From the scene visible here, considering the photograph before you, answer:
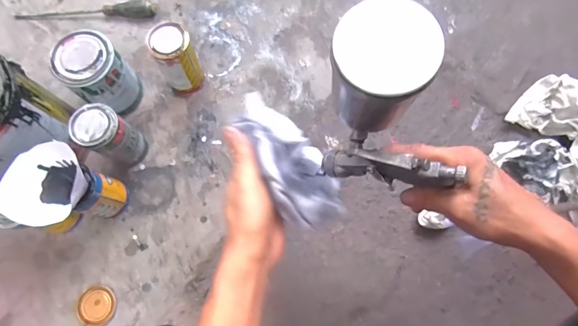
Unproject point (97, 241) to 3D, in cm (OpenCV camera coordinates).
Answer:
(-34.5, 14.1, 63.7)

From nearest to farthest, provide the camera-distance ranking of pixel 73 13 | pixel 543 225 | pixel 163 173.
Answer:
pixel 543 225 < pixel 163 173 < pixel 73 13

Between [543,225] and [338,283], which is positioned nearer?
[543,225]

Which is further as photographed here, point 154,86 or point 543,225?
point 154,86

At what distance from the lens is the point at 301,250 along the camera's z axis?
646 millimetres

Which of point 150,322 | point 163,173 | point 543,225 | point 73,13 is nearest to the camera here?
point 543,225

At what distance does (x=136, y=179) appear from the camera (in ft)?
2.173

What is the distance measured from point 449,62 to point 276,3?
0.383m

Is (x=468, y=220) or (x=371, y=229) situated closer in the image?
(x=468, y=220)

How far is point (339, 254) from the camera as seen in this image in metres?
0.651

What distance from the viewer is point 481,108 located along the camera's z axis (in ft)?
2.329

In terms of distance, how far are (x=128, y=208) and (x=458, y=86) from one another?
0.683m

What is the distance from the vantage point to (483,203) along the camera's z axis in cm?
30.6

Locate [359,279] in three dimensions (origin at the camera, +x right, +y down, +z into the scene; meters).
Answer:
(0.127, 0.211, 0.641)

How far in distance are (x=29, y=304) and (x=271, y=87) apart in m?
0.581

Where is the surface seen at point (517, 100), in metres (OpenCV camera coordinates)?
(0.459, -0.125, 0.709)

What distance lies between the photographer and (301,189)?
37.5cm

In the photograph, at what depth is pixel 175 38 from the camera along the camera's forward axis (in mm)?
597

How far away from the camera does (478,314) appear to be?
0.645 meters

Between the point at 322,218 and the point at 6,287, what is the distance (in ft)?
1.957

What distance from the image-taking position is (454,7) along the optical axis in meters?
0.759

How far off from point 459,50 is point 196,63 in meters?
0.527

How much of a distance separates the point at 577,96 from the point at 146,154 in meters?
0.811
